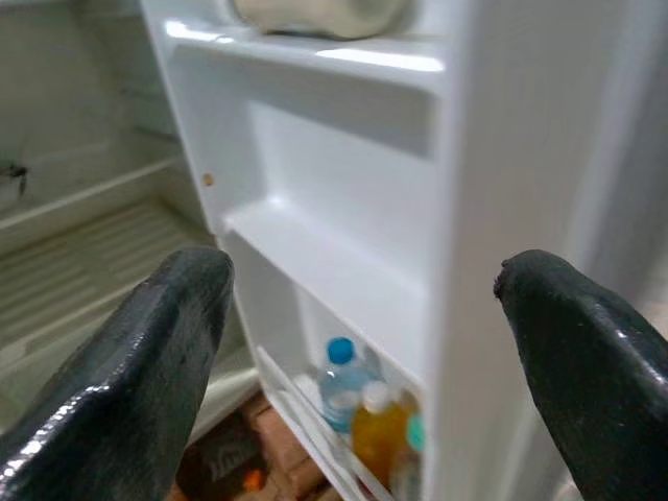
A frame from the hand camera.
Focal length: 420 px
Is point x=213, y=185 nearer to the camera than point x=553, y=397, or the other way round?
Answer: point x=553, y=397
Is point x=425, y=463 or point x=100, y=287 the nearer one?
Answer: point x=425, y=463
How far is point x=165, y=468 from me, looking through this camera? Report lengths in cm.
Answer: 7.1
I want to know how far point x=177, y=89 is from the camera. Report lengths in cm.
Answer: 39.4
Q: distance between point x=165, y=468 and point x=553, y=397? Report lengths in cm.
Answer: 7.2
